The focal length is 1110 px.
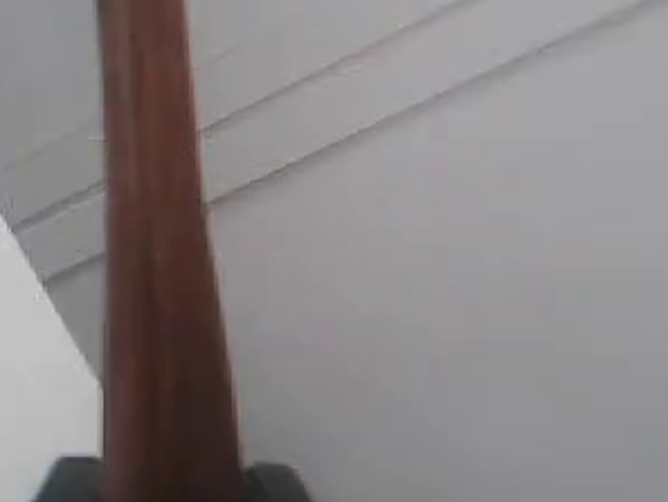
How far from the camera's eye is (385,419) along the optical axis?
1113 mm

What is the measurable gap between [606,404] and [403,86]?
0.35m

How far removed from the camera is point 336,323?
1.09 meters

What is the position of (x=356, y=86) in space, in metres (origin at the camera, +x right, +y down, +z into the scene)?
(0.020, -0.153, 1.046)

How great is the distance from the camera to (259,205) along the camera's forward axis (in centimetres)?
107.9

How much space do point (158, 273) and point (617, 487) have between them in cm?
106.5

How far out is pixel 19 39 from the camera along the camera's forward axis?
3.434 feet

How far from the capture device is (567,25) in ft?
3.30

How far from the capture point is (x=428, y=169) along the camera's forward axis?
1.05m

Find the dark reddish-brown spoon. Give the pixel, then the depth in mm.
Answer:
(149, 210), 100 mm

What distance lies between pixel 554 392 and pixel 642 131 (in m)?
0.26

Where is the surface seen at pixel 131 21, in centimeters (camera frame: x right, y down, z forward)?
(-1.9, -2.1, 10.2)

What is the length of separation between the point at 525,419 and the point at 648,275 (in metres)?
0.18

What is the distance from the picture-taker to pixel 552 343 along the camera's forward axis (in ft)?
3.53

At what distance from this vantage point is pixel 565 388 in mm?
1084
